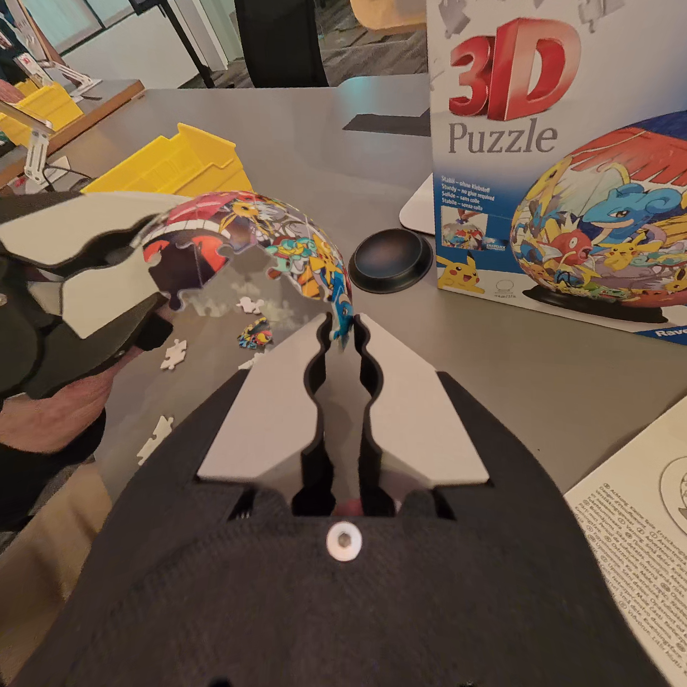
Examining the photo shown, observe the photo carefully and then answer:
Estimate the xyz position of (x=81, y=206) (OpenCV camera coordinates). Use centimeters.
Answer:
(-13.0, -6.8, 14.3)

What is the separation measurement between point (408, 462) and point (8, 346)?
0.178 metres

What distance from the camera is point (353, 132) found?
0.490 meters

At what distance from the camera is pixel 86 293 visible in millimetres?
141

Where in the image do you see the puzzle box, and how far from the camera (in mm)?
(557, 193), 158 mm

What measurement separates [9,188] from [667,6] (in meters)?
1.747

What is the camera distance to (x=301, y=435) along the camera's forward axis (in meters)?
0.073

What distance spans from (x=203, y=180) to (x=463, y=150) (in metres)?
0.303

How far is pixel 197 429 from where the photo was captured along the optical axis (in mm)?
74

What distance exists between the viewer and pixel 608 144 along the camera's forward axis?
131 millimetres

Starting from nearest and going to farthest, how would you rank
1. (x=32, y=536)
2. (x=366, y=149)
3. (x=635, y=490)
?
(x=635, y=490) → (x=32, y=536) → (x=366, y=149)

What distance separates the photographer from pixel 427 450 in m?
0.070

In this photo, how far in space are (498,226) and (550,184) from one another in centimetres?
3.8

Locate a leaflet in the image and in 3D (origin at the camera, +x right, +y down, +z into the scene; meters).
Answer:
(639, 557), at (0.156, 0.113, 0.152)

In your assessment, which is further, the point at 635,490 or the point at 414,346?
the point at 414,346

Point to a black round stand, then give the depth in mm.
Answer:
(390, 260), 297 mm

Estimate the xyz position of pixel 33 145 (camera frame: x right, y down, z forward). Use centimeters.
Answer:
(-105.0, -67.0, 97.7)

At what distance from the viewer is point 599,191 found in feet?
0.486

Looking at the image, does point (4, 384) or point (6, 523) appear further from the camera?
point (6, 523)

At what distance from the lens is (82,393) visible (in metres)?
0.165

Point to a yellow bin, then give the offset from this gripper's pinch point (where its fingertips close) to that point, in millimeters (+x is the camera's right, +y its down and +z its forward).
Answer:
(174, 167), offset (-279, -275, 323)

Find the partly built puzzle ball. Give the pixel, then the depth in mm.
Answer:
(260,238), 114 mm
